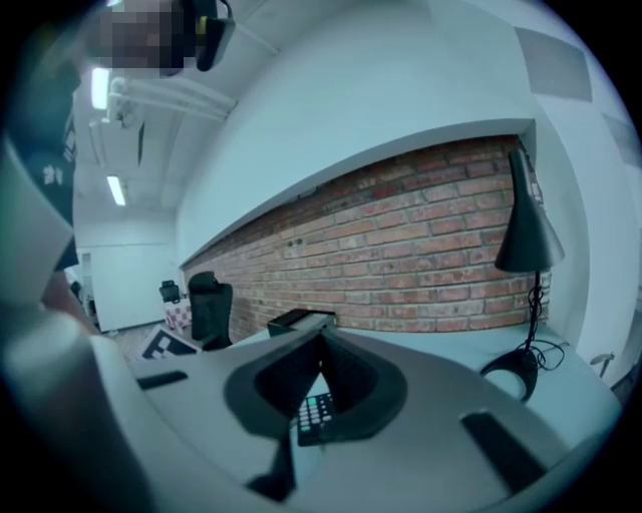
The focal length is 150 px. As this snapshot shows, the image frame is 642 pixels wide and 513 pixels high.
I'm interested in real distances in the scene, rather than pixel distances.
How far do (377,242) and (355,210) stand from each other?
0.512 ft

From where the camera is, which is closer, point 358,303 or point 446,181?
point 446,181

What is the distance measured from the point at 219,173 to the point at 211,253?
3.061ft

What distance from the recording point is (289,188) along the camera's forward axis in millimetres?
606

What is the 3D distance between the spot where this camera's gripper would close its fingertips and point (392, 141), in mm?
523

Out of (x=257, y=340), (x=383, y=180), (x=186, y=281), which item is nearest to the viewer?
(x=383, y=180)

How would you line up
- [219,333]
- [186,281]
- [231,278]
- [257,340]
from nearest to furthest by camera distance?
[257,340] → [219,333] → [231,278] → [186,281]

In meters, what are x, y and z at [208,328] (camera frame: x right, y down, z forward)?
(-0.879, 0.549, 0.921)

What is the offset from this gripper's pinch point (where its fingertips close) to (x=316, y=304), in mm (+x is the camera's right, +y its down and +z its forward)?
(-27, 180, 606)

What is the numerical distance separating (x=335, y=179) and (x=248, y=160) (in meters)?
0.602

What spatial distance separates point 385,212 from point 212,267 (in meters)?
1.865

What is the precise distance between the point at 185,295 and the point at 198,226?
2.421 m

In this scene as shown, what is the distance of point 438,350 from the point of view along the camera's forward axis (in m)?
0.342

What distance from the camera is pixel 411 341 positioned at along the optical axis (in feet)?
1.417

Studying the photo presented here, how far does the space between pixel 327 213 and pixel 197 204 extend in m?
1.859

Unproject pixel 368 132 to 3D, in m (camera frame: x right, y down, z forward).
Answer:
(0.146, -0.401, 0.396)

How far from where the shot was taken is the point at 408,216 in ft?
1.556

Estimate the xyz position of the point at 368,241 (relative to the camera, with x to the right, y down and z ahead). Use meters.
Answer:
(0.173, -0.055, 0.560)

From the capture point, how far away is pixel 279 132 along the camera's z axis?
0.624m

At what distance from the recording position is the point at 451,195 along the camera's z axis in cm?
38.7

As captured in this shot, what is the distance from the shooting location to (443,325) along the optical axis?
416 mm

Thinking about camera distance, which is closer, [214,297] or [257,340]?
[257,340]

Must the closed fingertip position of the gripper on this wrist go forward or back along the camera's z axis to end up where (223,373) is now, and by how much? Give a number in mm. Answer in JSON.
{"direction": "back", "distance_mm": 61}

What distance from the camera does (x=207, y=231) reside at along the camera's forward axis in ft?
4.097

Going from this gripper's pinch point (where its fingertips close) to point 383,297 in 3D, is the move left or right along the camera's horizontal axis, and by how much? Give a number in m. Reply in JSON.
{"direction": "right", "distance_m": 0.235}

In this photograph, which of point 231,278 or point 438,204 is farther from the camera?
point 231,278

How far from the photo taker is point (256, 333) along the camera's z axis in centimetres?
106.5
